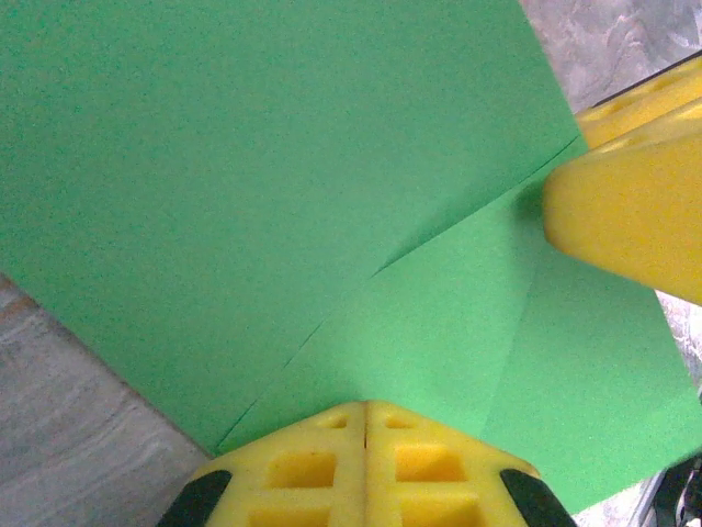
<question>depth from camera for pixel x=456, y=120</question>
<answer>The camera is separated from pixel x=456, y=120 by 0.096 m.</answer>
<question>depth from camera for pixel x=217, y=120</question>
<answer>The camera is separated from pixel x=217, y=120 by 0.066 m.</answer>
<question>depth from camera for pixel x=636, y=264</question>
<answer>The camera is separated from pixel x=636, y=264 by 0.071 m.</answer>
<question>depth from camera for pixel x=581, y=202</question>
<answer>The camera is separated from pixel x=581, y=202 by 0.075 m.</answer>
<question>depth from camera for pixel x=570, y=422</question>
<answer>The camera is separated from pixel x=570, y=422 by 0.119 m.</answer>
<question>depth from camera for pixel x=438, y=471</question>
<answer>The camera is separated from pixel x=438, y=471 by 0.072 m.</answer>
